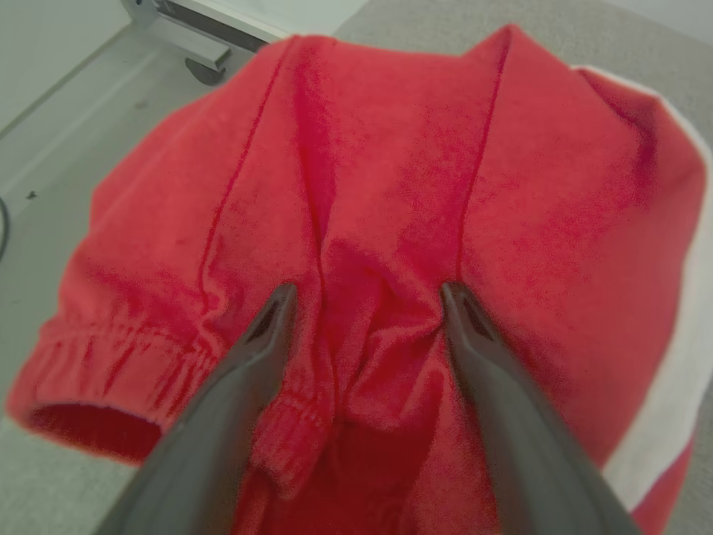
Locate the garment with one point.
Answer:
(373, 163)

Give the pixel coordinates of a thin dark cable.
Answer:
[6,227]

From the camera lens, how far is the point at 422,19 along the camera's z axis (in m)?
0.248

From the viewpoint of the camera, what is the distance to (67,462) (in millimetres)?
132

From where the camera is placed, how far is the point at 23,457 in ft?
0.439

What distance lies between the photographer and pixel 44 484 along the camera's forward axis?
0.129 m

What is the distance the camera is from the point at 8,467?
0.434 feet

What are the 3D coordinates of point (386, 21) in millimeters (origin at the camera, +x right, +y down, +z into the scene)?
(20, -167, 250)

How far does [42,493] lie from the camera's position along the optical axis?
128 millimetres

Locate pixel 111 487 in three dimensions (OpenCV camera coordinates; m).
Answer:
(-0.090, 0.080, 0.127)

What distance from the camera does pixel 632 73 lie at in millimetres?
213

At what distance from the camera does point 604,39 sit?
8.93 inches
